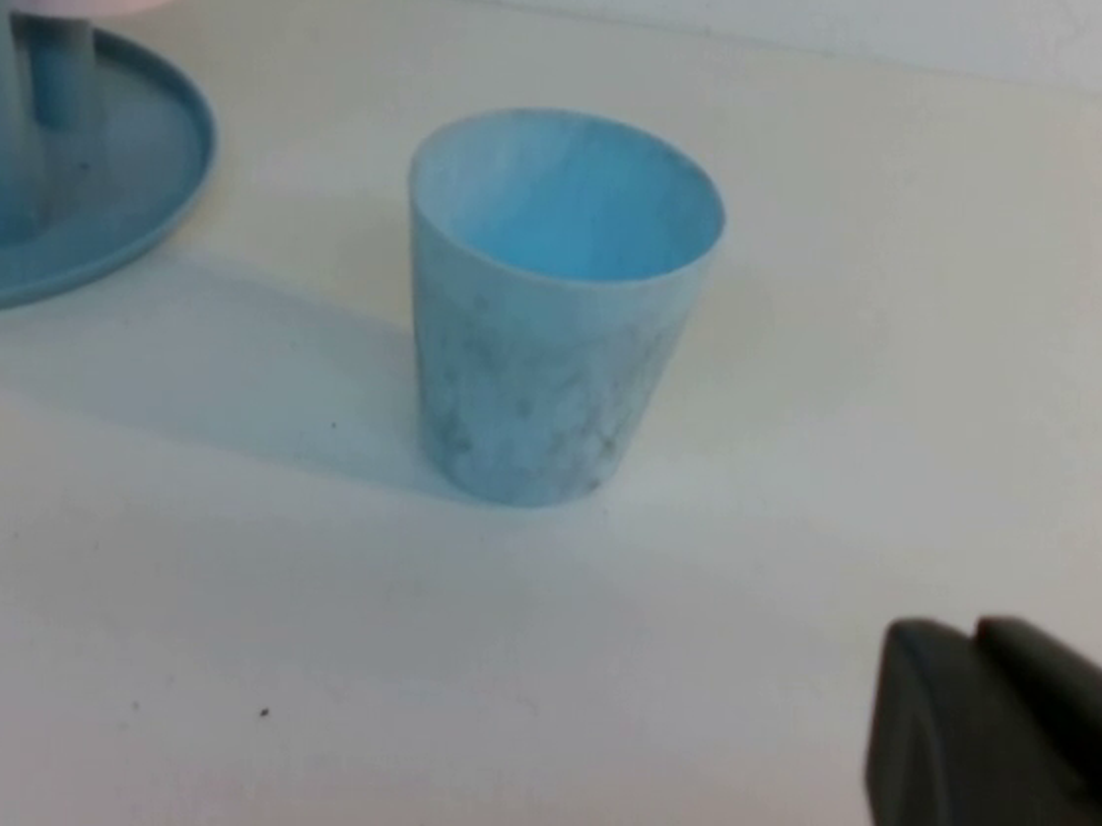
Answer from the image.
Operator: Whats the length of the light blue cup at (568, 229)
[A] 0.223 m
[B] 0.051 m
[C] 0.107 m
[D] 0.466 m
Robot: C
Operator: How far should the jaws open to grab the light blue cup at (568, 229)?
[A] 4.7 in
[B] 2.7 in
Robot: B
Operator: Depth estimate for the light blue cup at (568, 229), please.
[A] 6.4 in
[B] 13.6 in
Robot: B
